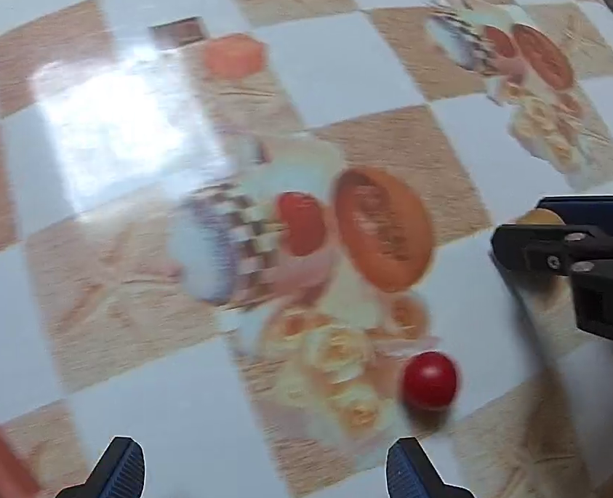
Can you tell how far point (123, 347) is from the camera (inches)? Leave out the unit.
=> 5.8
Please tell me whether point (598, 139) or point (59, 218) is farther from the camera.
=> point (598, 139)
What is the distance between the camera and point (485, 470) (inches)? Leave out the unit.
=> 6.0
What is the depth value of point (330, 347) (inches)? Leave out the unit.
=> 6.2
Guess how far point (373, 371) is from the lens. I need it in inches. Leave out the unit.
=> 6.2
